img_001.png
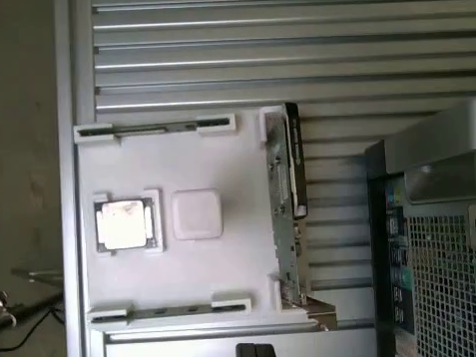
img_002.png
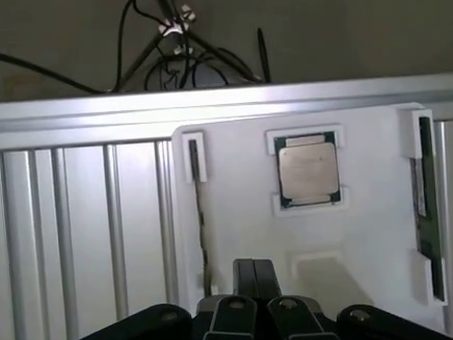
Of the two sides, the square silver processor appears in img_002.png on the right.
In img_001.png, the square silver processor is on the left.
